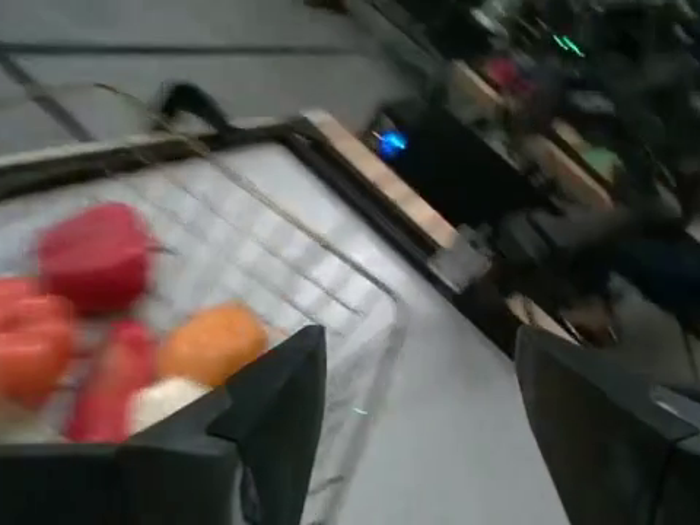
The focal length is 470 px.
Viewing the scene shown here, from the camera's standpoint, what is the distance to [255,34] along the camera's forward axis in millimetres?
3296

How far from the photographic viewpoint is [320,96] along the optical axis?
3121mm

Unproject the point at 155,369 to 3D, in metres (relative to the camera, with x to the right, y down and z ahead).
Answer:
(-0.131, 0.072, 0.324)

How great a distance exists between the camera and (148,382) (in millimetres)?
314

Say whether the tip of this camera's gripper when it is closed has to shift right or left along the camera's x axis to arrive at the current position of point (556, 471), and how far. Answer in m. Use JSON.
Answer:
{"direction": "right", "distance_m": 0.022}

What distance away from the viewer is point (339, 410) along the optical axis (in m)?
0.420

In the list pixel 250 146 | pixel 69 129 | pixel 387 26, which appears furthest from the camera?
pixel 387 26

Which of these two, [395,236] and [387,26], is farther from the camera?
[387,26]

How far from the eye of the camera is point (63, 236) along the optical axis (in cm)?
34.3

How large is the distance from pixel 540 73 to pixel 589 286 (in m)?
0.291

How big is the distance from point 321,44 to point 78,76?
2.286m

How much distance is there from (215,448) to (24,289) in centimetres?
28.6

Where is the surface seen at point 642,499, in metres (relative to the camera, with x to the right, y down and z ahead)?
(0.039, 0.032, 0.060)

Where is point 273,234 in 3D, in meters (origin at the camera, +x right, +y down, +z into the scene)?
(-0.085, -0.032, 0.536)

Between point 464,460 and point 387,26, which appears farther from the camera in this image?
point 387,26

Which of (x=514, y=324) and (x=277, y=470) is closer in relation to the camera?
(x=277, y=470)

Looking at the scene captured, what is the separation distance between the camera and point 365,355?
0.483 metres

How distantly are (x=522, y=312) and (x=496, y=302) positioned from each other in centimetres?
3.9

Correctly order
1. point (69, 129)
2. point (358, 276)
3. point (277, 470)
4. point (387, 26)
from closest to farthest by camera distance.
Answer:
1. point (277, 470)
2. point (358, 276)
3. point (69, 129)
4. point (387, 26)

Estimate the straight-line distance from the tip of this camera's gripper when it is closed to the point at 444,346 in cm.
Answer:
47.1

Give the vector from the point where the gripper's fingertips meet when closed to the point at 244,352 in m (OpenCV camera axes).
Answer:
(-0.092, 0.044, 0.234)

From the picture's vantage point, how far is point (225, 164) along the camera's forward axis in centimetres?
57.4

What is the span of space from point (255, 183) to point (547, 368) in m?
0.531

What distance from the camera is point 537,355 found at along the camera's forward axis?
91 millimetres

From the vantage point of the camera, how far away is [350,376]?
452 millimetres

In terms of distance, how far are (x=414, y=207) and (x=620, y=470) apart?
2.322 feet

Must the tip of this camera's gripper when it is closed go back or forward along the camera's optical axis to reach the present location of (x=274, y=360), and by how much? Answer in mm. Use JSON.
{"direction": "back", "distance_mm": 22}
